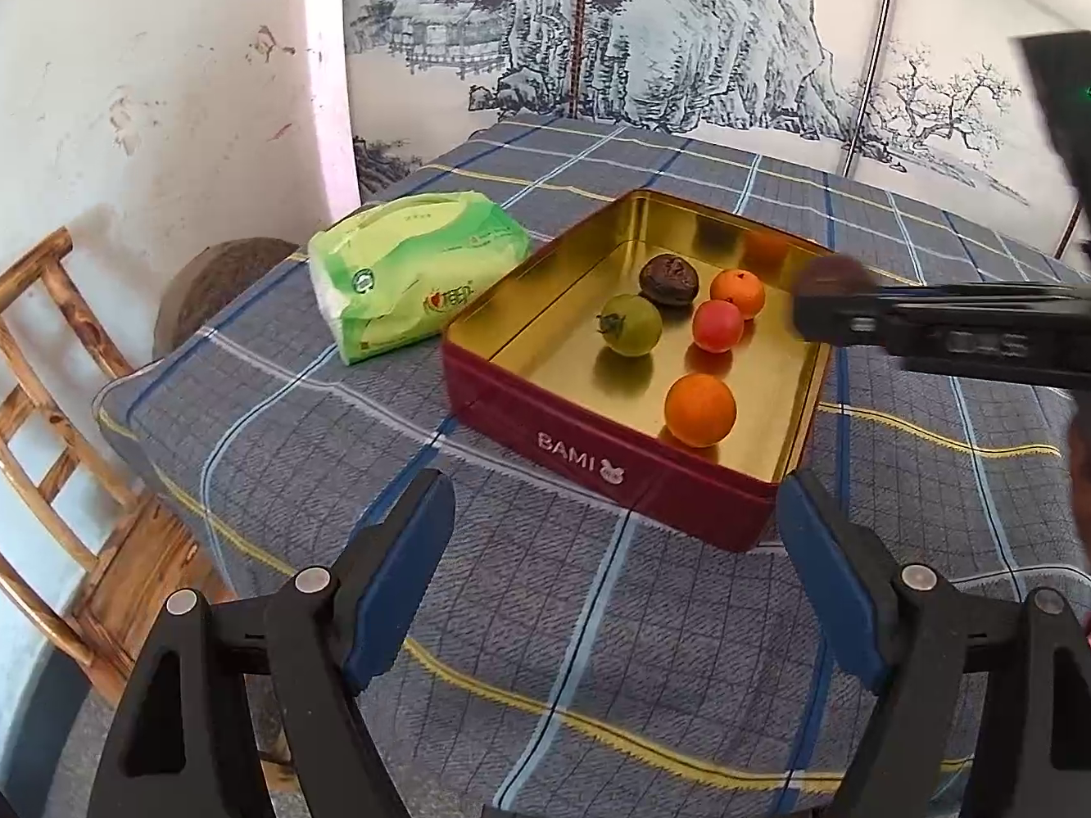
**Question:** Depth of the dark wrinkled fruit near (667, 280) from the viewer in m? A rough figure will do.
**Answer:** Approx. 0.34 m

**Question:** Which is the far one, the red tin or the green fruit near (633, 325)?
**Answer:** The green fruit

**Question:** How wide must the gripper open to fit around the green fruit near (633, 325) in m? A rough figure will do.
**Answer:** Approx. 0.04 m

**Question:** What's the depth to the green tissue pack in m? A rough figure will do.
**Answer:** Approx. 0.27 m

